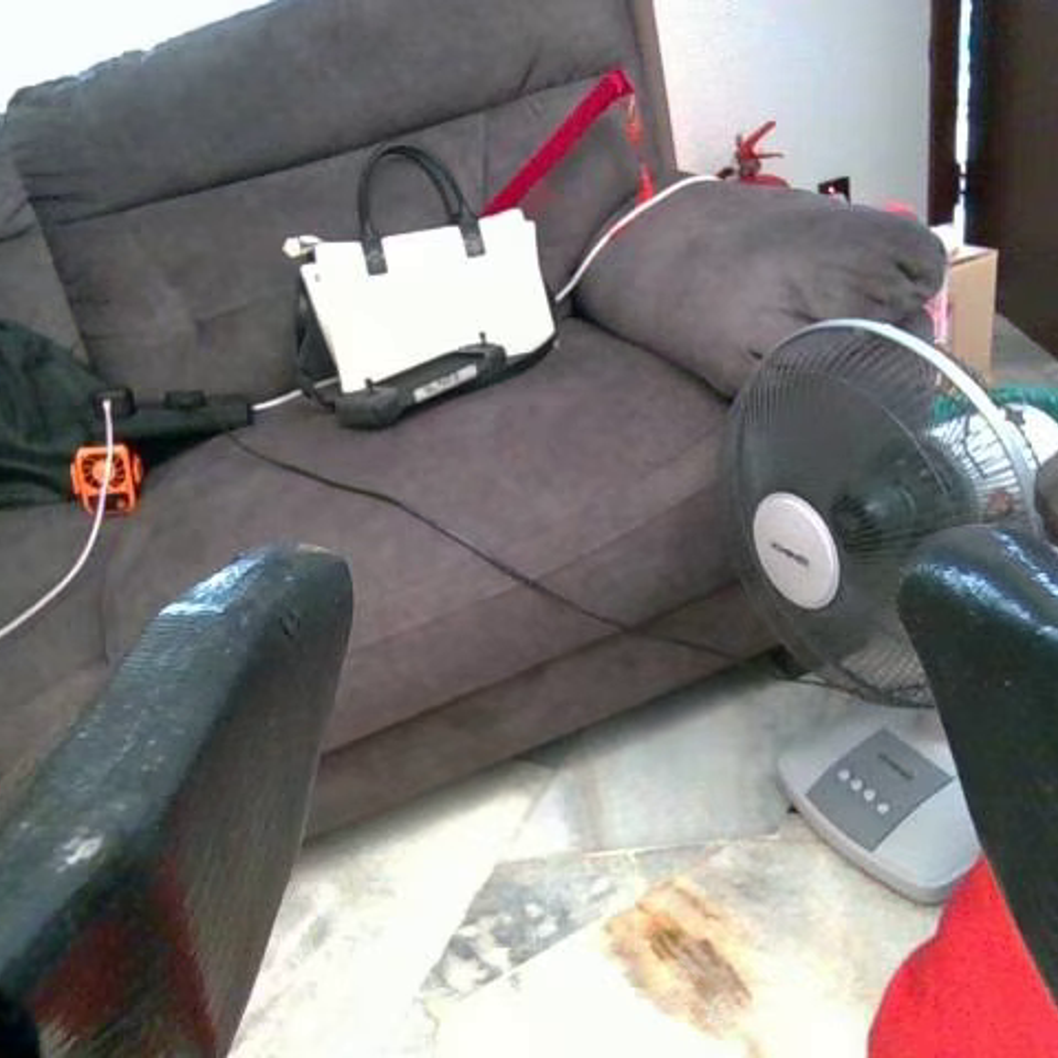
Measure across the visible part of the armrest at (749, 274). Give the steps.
True size ≈ 37.3 cm
Endpoints: (612, 330), (895, 215)
Apparent size = √((895 − 612)² + (330 − 215)²) = 305 px
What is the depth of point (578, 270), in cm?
128.5
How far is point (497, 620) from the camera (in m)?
0.914
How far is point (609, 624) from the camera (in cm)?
96.7
